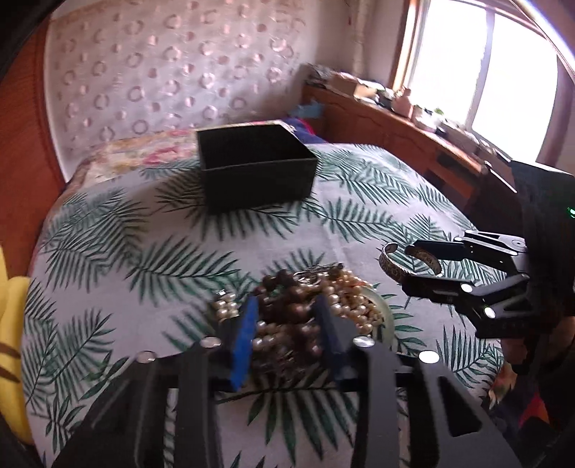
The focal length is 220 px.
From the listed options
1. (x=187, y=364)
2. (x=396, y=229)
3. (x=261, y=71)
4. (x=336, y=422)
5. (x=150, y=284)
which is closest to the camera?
(x=187, y=364)

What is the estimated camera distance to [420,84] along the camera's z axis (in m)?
1.272

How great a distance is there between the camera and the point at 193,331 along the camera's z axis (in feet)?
0.481

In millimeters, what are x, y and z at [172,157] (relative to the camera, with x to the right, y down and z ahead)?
(-555, -423, 904)

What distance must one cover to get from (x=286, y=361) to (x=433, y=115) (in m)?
1.797

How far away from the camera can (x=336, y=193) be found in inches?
11.47

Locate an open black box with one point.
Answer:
(255, 162)

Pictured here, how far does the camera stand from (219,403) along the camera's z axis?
0.375ft

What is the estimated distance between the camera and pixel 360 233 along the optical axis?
243mm

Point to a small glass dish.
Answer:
[381, 306]

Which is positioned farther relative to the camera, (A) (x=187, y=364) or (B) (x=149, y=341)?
(B) (x=149, y=341)

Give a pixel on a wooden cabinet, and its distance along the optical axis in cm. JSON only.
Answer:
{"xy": [413, 140], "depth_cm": 111.2}

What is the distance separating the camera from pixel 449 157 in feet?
3.061

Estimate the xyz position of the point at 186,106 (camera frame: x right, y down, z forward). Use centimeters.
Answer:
(-89.2, -122.7, 152.0)

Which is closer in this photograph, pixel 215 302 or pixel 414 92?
pixel 215 302

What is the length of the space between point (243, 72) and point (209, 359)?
217.2 cm

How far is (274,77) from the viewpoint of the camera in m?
1.635

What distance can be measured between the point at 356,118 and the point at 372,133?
0.678ft

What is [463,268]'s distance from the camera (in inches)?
9.01

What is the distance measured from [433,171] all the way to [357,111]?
2.514 ft
